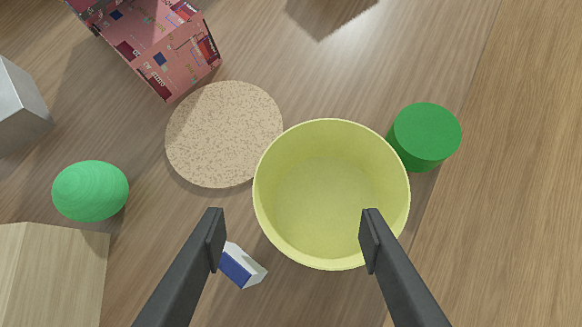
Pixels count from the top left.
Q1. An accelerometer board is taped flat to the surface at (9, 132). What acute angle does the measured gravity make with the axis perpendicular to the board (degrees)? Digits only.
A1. 90

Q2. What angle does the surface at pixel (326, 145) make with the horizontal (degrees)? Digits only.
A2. 81

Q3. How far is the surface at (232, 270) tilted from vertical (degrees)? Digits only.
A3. 90

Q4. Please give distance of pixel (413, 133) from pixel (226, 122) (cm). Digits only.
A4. 13.9

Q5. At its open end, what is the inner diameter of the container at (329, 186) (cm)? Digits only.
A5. 8.4

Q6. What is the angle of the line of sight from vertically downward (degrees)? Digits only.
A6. 21

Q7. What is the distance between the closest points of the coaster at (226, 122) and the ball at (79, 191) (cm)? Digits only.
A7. 3.1

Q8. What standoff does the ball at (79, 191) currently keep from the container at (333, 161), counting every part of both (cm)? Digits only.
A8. 9.8

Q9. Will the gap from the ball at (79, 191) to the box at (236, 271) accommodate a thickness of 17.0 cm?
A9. No

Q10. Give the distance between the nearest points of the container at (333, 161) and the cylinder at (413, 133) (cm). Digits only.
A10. 1.9

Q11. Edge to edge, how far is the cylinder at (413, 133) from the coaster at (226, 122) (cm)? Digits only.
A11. 7.9

